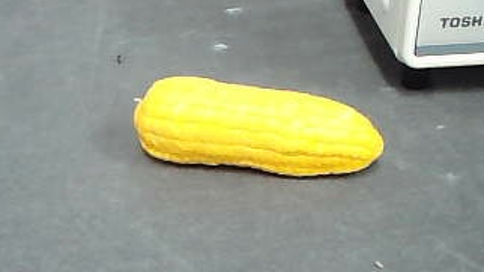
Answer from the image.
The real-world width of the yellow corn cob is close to 44 millimetres.
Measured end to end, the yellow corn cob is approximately 136 millimetres.
